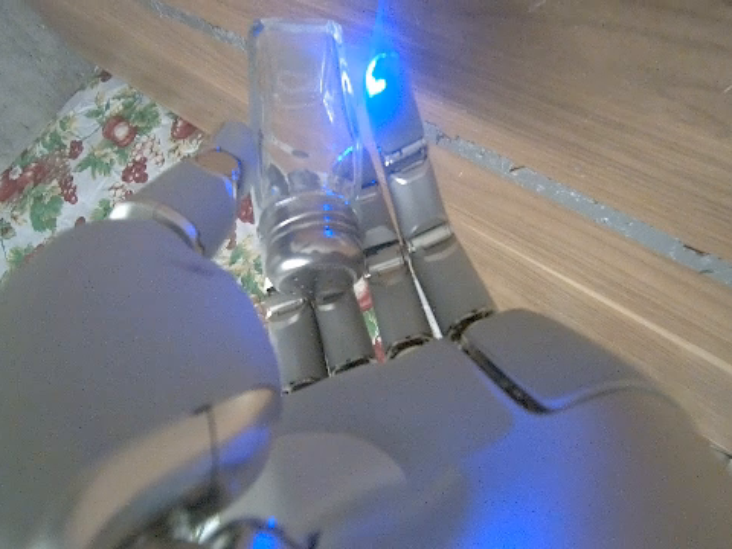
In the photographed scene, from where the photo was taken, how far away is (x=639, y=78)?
16.5 cm

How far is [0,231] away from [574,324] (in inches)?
39.54

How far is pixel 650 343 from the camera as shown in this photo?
12.98 inches

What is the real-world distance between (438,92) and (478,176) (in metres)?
0.073

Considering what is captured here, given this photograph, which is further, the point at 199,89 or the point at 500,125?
the point at 199,89

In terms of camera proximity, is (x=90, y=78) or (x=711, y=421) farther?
(x=90, y=78)

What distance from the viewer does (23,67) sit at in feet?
2.240

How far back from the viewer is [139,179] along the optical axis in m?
0.634

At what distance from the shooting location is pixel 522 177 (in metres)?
0.255

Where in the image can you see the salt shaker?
(302, 138)

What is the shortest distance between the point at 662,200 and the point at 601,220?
39 millimetres

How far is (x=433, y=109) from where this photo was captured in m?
0.252

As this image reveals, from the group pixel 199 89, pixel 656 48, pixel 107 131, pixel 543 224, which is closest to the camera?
pixel 656 48

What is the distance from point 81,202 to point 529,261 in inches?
30.84

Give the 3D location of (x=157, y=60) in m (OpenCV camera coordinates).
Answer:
(-0.308, -0.290, 0.488)

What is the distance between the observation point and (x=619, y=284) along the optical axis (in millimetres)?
289

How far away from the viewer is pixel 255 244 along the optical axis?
1.833 feet

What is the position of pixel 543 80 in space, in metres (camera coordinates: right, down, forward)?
(0.093, -0.094, 0.190)
